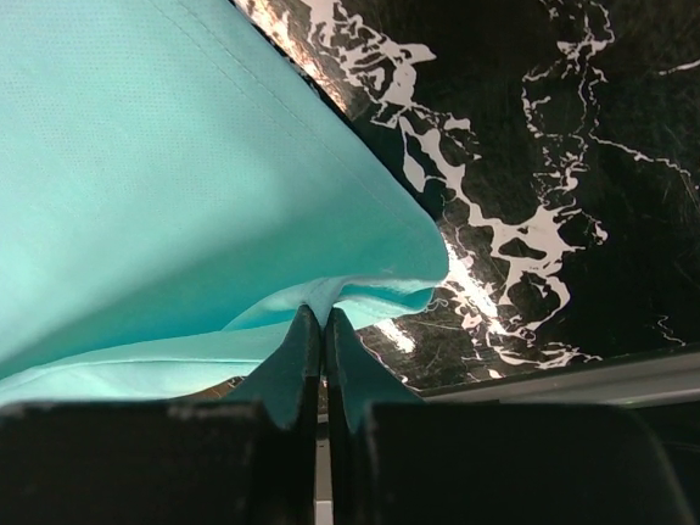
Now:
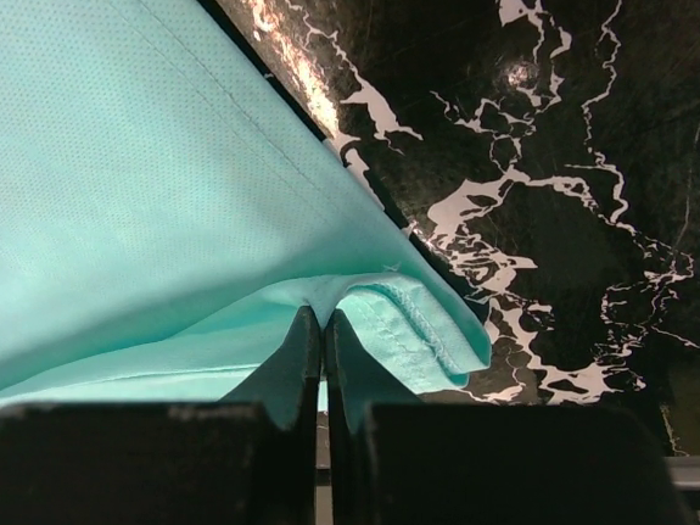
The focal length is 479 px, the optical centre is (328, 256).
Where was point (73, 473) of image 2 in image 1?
on the gripper
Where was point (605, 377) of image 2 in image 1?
[559, 227]
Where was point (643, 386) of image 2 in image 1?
[605, 237]
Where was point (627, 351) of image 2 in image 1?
[572, 180]
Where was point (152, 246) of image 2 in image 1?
[39, 95]
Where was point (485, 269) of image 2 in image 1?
[381, 72]
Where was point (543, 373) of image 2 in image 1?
[489, 231]
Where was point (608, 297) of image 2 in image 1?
[527, 94]
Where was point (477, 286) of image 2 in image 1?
[380, 101]
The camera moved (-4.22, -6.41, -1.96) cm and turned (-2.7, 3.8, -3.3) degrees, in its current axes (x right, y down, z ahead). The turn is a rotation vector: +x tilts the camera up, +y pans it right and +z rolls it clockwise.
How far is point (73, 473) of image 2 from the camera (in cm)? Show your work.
Match in image 1: it moves with the camera, so can't triangulate
Depth ≈ 3.1 cm
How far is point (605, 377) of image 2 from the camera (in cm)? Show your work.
Match in image 1: (559, 227)
Lens distortion: small
Corrected for the turn = (559, 227) rotated by (2.7, -3.8, 3.3) degrees = (524, 218)
Disparity in y = 218 - 377 = -159 px
Pixels from centre = 218 - 256 = -38 px
Depth = (focal length * move down - pixels from centre * move ahead) / disparity = (479 * (-6.41) - (-38) * (-1.96)) / (-159) = (-3070.39 - 74.48) / (-159) = -3144.87 / (-159) = 19.8 cm
